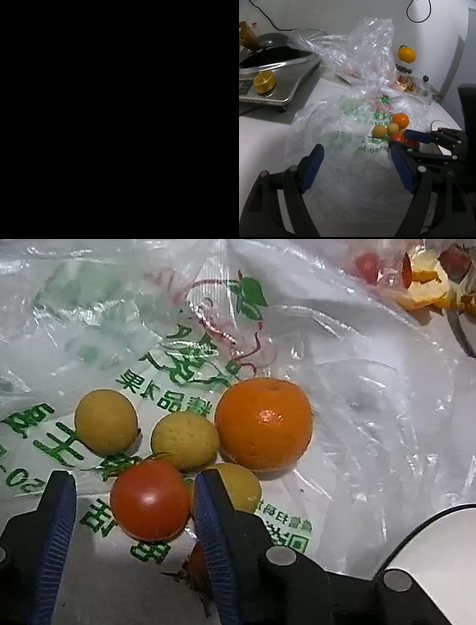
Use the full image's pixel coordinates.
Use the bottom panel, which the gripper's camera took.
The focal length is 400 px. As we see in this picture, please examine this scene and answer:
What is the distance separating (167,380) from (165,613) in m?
0.108

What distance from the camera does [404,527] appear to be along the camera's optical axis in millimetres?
171

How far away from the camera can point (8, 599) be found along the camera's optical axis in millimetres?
62

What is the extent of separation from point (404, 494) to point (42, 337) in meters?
0.193

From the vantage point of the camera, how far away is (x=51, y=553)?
7.8cm

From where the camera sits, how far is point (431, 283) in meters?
0.293

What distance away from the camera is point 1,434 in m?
0.143

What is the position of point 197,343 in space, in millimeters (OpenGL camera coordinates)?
(-21, 46, -203)

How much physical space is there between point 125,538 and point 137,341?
0.102 metres

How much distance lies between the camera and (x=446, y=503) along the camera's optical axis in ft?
0.577

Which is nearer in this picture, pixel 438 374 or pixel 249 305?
pixel 438 374

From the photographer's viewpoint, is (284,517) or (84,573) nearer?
(84,573)

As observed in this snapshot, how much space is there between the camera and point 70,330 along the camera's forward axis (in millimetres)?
183

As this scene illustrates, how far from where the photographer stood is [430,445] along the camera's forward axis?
177 millimetres

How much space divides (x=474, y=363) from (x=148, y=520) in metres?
0.300

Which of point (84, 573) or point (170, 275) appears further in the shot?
point (170, 275)

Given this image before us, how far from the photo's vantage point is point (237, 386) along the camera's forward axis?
16.0cm

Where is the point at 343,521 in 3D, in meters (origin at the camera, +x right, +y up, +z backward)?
(0.048, -0.040, -0.170)

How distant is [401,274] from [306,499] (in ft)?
0.661

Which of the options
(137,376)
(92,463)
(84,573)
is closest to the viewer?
(84,573)

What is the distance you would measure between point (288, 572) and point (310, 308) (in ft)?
0.461

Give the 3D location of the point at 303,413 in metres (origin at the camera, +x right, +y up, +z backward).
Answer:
(0.026, 0.007, -0.158)

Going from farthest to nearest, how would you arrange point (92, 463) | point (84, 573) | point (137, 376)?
point (137, 376)
point (92, 463)
point (84, 573)
